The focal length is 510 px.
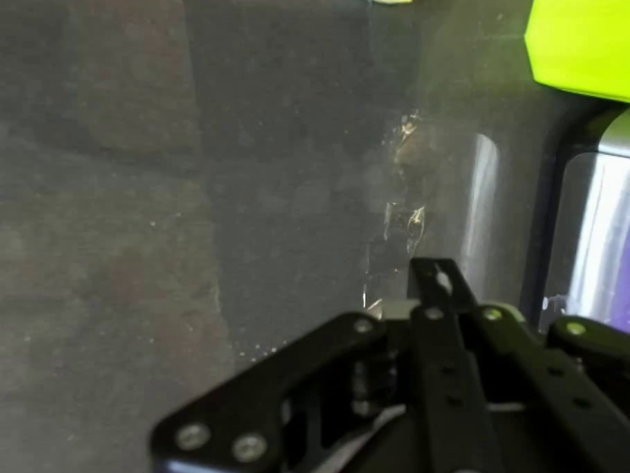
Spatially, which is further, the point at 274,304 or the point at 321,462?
the point at 274,304

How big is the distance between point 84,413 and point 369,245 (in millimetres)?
137

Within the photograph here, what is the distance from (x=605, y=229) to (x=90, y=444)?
25.5 cm

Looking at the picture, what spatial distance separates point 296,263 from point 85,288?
0.084 m

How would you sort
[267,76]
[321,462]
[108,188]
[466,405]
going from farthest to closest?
[267,76]
[108,188]
[321,462]
[466,405]

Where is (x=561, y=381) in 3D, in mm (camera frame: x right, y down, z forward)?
(46, 27, 92)

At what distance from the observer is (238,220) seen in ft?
0.659

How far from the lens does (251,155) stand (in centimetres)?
19.6

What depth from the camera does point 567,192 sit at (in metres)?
0.271

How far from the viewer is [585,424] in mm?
79

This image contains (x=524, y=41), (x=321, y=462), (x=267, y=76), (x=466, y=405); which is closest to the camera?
(x=466, y=405)

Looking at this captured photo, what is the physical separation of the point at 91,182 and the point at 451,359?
126 mm

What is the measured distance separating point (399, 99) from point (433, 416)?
0.174 metres

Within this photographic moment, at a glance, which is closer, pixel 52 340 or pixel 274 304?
pixel 52 340

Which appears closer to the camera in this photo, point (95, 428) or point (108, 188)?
point (108, 188)

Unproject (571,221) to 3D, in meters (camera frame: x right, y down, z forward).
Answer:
(0.141, -0.008, 0.271)

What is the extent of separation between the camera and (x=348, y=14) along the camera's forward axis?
20.2 cm

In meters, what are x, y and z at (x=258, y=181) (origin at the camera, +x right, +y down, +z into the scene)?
(-0.022, -0.022, 0.201)

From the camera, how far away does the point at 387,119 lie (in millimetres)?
228

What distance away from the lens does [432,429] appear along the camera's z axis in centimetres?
7.8

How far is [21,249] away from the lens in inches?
6.34

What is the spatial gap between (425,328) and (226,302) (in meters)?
0.110

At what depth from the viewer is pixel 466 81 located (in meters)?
0.249
